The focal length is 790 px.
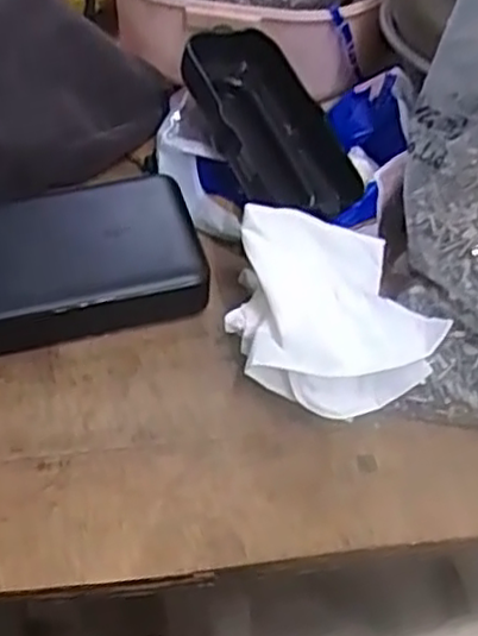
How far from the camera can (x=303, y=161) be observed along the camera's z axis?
15.64 inches

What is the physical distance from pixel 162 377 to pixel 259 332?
0.046 m

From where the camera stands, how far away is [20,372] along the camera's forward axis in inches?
12.91

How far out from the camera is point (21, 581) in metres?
0.267

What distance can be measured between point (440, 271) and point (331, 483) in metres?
0.095

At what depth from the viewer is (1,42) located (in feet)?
1.239

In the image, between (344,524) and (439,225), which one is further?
(439,225)

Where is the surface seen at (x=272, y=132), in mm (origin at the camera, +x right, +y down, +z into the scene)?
(15, -91, 411)

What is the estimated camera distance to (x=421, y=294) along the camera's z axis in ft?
1.124

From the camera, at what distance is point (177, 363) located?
0.337m

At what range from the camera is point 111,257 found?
1.114ft

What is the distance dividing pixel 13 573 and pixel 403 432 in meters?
0.162

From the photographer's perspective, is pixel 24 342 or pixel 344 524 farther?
pixel 24 342

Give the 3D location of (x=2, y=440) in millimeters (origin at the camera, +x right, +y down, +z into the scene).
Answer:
(-95, 49, 304)

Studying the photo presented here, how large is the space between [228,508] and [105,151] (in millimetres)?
203

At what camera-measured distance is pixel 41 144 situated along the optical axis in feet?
1.260

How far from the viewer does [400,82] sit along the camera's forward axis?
385 mm

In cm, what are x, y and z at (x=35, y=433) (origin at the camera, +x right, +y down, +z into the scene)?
(-8.2, 4.6, 30.7)

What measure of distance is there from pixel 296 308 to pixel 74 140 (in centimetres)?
15.8

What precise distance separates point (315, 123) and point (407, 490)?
188 mm
